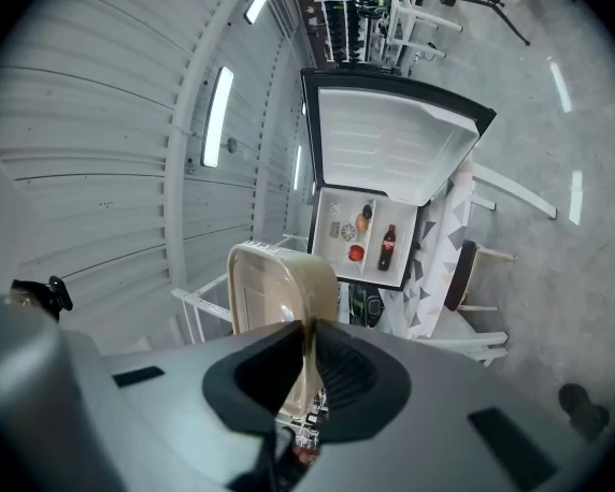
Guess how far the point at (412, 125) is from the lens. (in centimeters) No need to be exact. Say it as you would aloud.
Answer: Twenty-nine centimetres
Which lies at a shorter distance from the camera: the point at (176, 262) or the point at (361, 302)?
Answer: The point at (361, 302)
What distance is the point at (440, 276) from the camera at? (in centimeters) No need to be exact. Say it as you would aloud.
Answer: Forty-six centimetres
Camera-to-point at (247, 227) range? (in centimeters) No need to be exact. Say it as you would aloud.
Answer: Three hundred fourteen centimetres
